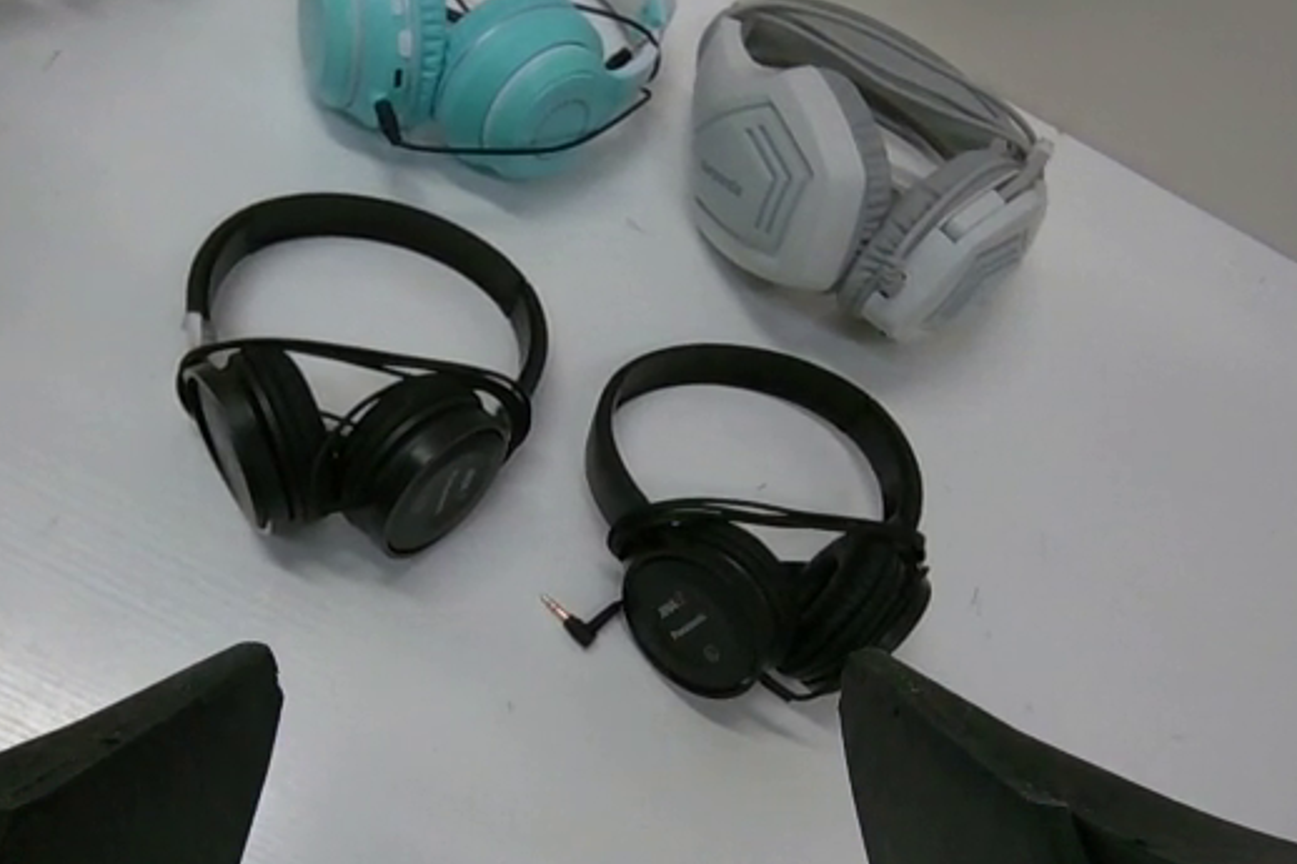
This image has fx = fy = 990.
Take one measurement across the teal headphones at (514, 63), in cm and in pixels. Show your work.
True size ≈ 16.8 cm
Edge pixels: (306, 63), (657, 63)
Size in the image = 657 − 306 = 351 px
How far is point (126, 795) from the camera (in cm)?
10.2
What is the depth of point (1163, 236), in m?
0.616
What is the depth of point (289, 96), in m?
0.467
